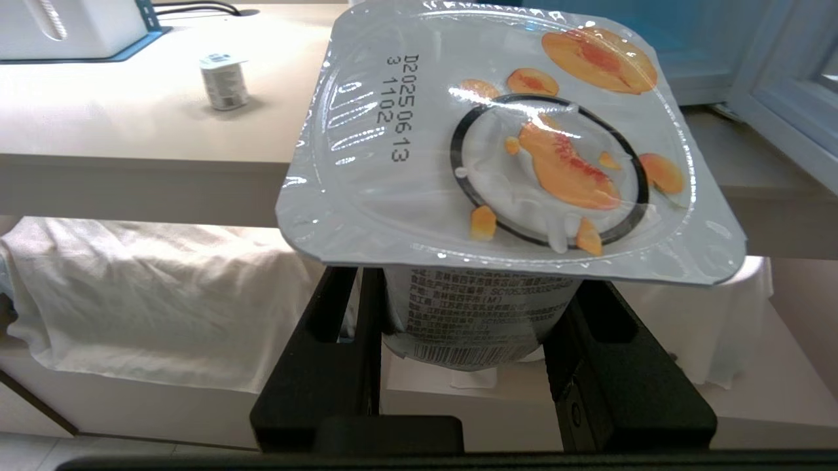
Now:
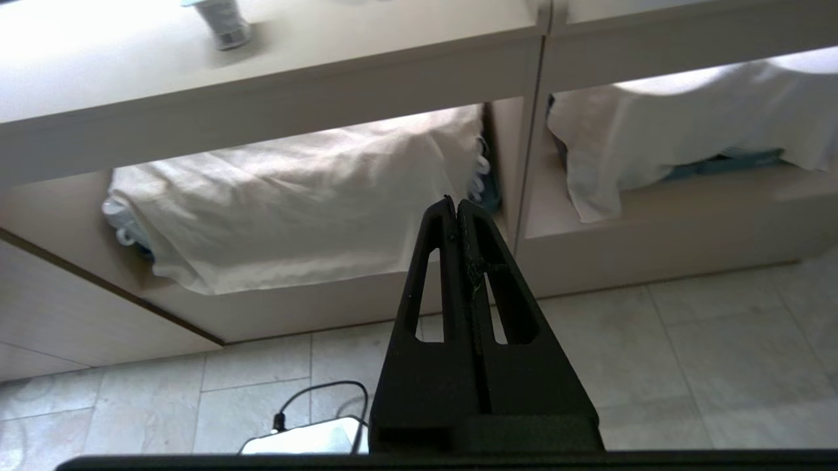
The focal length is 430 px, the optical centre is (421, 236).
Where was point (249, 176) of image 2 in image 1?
[127, 256]
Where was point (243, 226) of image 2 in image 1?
[112, 304]
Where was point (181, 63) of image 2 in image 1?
[20, 131]
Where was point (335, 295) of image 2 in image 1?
[190, 403]
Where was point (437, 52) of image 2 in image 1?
[229, 168]
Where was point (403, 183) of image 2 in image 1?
[267, 298]
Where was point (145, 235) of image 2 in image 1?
[12, 290]
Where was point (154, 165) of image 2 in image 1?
[50, 225]
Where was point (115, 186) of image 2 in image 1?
[6, 236]
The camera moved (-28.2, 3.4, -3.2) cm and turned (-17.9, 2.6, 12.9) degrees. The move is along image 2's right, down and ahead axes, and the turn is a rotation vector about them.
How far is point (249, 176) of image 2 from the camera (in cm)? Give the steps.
In image 1: (127, 256)
Lens distortion: small
Corrected for the turn = (127, 256) rotated by (17.9, -2.6, -12.9) degrees = (91, 190)
Parallax in x = 91 - 249 = -158 px
Pixels from centre = 91 - 421 = -330 px
Depth = (focal length * move right - pixels from centre * move ahead) / parallax = (430 * (-28.2) - (-330) * (-3.2)) / (-158) = (-12126 - 1056) / (-158) = -13182 / (-158) = 83.4 cm
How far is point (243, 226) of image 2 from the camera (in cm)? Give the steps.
In image 1: (112, 304)
Lens distortion: small
Corrected for the turn = (112, 304) rotated by (17.9, -2.6, -12.9) degrees = (98, 240)
Parallax in x = 98 - 243 = -145 px
Pixels from centre = 98 - 421 = -323 px
Depth = (focal length * move right - pixels from centre * move ahead) / parallax = (430 * (-28.2) - (-323) * (-3.2)) / (-145) = (-12126 - 1033.6) / (-145) = -13159.6 / (-145) = 90.8 cm
